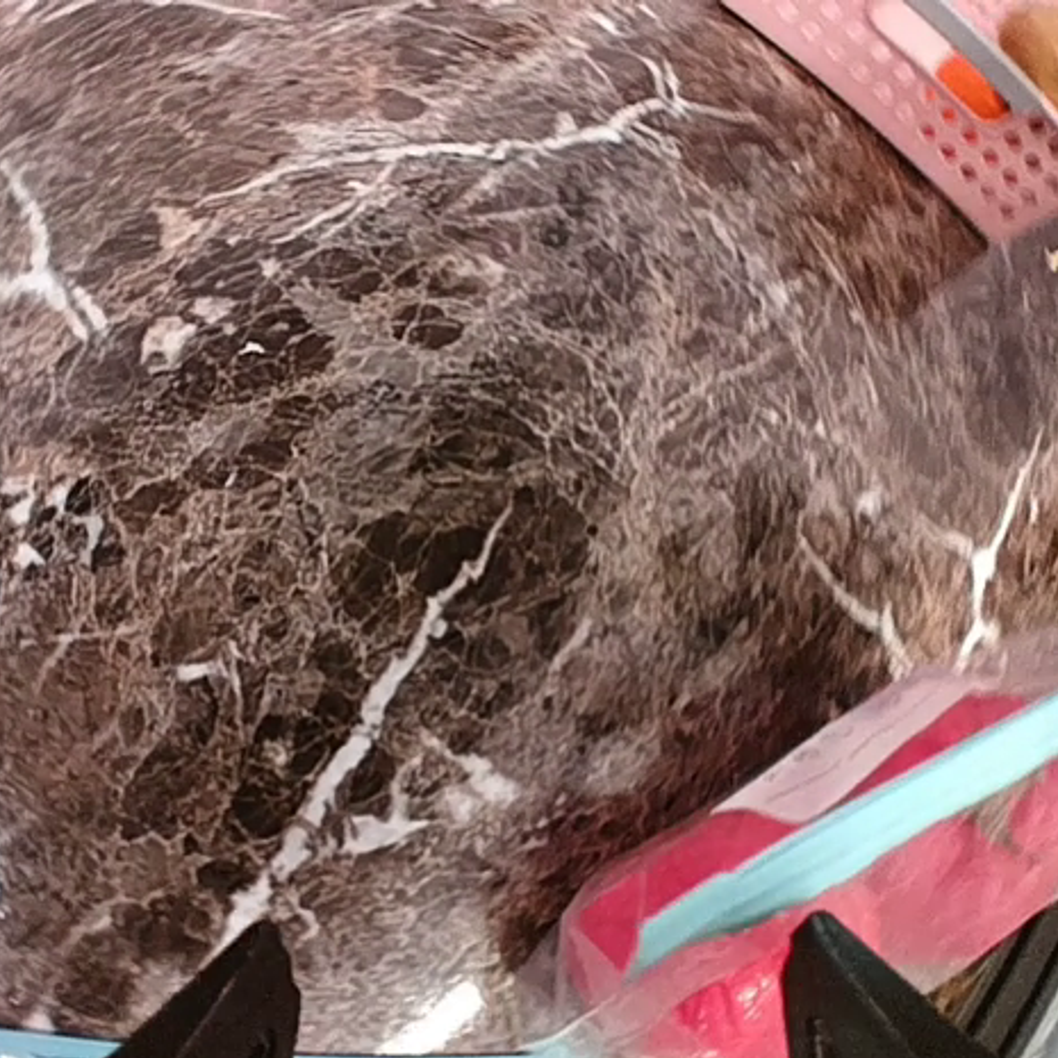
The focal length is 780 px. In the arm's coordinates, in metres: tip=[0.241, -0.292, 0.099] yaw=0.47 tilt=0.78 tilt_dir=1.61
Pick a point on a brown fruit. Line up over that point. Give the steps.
Brown fruit: pixel (1047, 39)
Going straight down, the gripper lands at: (398, 878)
Gap right in the picture ≈ 0.235 m
Gap up in the picture ≈ 0.301 m
Picture right, in the arm's axes = (cos(yaw), sin(yaw)) = (cos(0.47), sin(0.47)) = (0.892, 0.453)
Picture up, in the arm's axes = (-sin(yaw), cos(yaw)) = (-0.453, 0.892)
Move = gap right × picture right + gap up × picture up = 0.235 × (0.892, 0.453) + 0.301 × (-0.453, 0.892) = (0.073, 0.375) m
Target = tip + move = (0.241, -0.292) + (0.073, 0.375) = (0.314, 0.083) m
Length of the move = √(0.073² + 0.375²) = 0.382 m
Lined up to begin with (within 0.02 m)? 0.382 ≥ 0.02, so no
